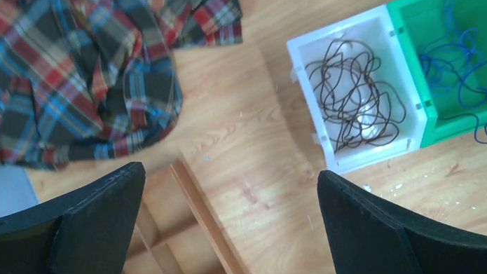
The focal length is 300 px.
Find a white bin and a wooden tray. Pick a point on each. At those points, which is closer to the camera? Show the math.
White bin: pixel (366, 27), depth ~ 36.4 cm
Wooden tray: pixel (181, 262), depth ~ 45.9 cm
Comparison: 36.4 < 45.9
Closer to the camera: white bin
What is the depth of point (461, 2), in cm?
37.6
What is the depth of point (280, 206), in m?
0.442
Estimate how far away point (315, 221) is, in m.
0.436
